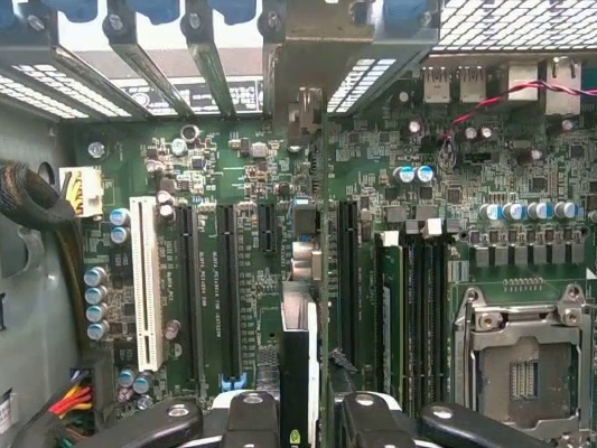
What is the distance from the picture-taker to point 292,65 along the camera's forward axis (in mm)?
132

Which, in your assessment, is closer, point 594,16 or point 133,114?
point 594,16

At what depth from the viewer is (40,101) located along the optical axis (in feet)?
0.555

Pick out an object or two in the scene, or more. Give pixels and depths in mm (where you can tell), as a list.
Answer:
- motherboard (460, 178): 234 mm
- gpu (300, 336)

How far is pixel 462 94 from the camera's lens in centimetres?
21.7

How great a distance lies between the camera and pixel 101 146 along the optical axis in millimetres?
218

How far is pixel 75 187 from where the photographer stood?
194mm

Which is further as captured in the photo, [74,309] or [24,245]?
[74,309]

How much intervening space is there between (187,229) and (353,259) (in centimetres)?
8.5

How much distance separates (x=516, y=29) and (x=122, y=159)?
18.4cm

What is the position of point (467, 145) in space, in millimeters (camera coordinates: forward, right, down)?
(231, 87, -41)

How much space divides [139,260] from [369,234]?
0.116 m

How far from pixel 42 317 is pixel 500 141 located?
240 mm

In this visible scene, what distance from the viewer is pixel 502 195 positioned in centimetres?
23.6

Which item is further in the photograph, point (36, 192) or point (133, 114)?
point (133, 114)

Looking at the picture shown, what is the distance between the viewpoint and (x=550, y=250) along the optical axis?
0.770ft

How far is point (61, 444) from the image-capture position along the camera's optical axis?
18.0 cm

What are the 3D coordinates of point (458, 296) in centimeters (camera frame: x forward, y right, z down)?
(23.7, 8.5, 3.8)
